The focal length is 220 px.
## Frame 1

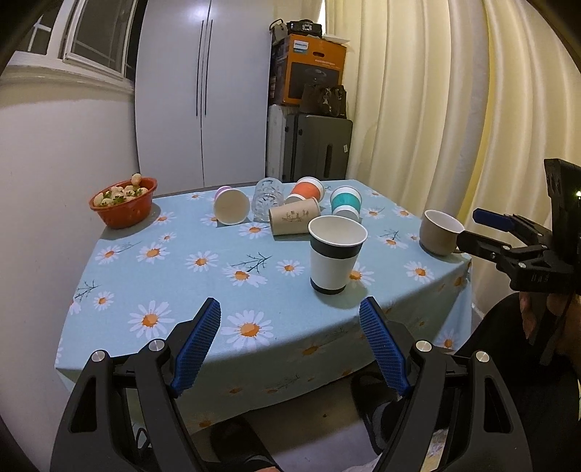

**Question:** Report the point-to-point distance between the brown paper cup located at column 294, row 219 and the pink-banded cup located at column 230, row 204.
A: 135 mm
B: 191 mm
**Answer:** A

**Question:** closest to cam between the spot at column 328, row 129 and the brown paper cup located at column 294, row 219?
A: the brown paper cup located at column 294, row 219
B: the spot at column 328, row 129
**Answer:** A

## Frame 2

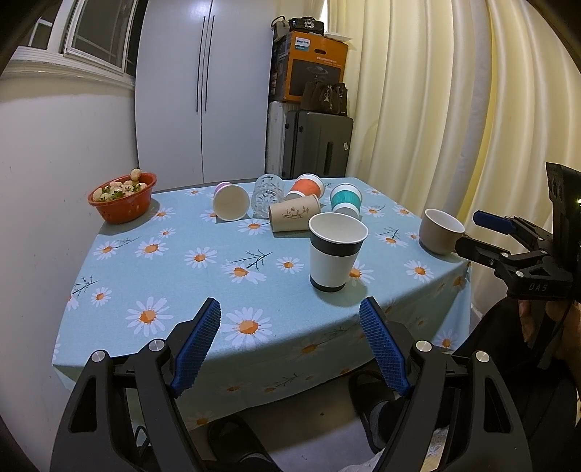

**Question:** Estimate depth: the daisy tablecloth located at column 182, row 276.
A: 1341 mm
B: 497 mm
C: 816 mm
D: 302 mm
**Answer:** D

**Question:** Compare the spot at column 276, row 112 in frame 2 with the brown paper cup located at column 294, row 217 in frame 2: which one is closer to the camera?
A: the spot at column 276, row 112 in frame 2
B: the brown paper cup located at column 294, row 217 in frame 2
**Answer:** B

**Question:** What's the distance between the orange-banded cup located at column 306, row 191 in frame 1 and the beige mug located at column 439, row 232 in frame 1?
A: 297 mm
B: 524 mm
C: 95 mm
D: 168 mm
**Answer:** A

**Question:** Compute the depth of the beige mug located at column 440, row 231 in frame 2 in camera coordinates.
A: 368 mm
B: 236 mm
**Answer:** A

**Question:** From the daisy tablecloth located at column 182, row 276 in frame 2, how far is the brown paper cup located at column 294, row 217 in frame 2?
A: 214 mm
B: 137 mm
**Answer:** A

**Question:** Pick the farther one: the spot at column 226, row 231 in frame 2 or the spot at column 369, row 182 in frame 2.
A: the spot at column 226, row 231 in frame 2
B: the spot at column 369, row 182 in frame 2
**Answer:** B

